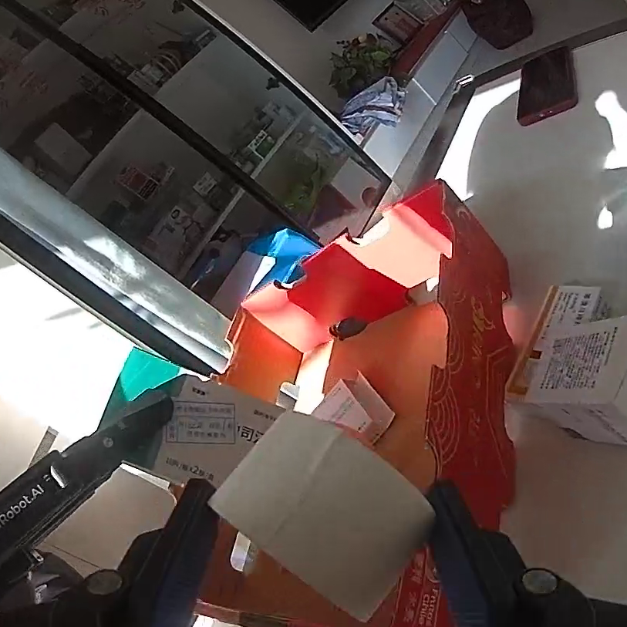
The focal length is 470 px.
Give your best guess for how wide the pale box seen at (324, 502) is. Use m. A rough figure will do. Around 0.03 m, I'd say.
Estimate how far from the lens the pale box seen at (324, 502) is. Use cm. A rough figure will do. About 9 cm from the camera.
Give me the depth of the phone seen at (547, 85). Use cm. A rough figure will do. 43 cm from the camera.
